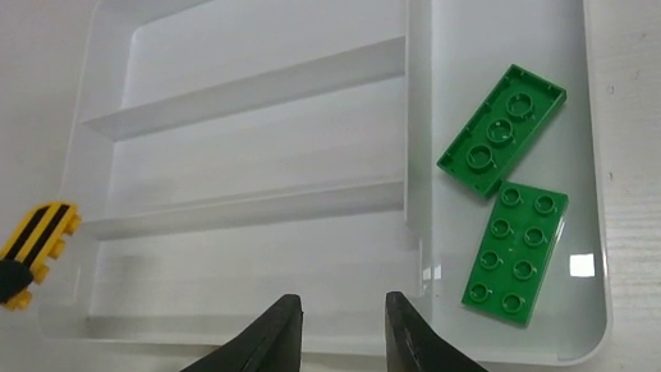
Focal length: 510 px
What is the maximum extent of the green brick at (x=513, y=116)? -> ~63 mm
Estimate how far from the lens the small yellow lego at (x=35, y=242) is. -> ~262 mm
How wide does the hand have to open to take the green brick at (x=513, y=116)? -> ~33 mm
